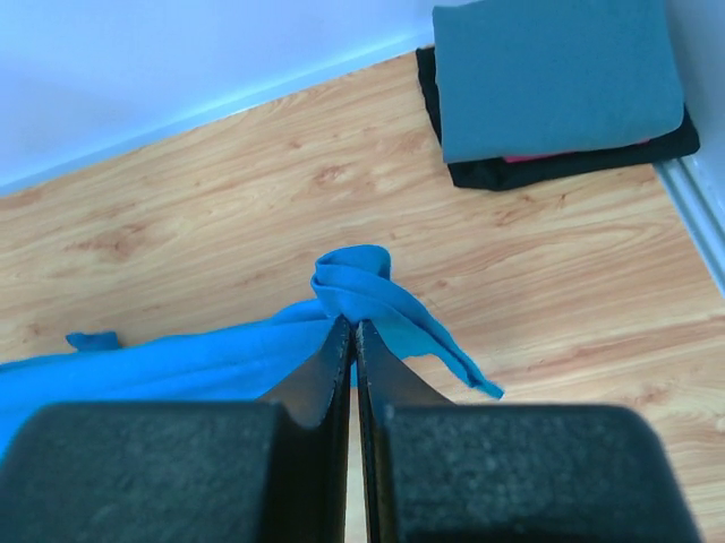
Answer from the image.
The blue knot at column 355, row 277 and the dark tee at column 566, row 166 sit about 43.8 cm from each other.
The point at column 707, row 208 is at a depth of 47.2 cm.
As for the blue knot at column 355, row 277 and the slate-grey tee at column 555, row 74, the farther away is the slate-grey tee.
